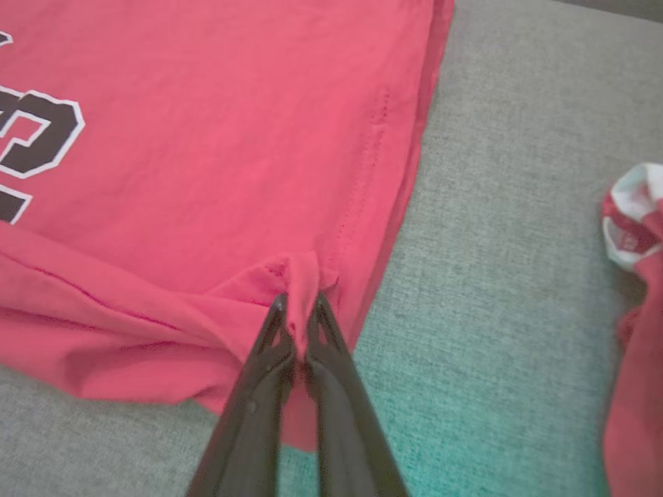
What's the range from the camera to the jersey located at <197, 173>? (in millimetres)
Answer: 136 millimetres
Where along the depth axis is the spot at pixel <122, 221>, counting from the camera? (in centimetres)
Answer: 12.6 centimetres
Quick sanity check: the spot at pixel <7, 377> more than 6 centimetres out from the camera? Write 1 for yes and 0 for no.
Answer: 1
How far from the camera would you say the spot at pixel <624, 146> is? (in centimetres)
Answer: 15.5 centimetres
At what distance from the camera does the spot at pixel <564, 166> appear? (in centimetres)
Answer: 14.8 centimetres
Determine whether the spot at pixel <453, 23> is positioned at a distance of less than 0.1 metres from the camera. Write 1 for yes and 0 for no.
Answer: 0
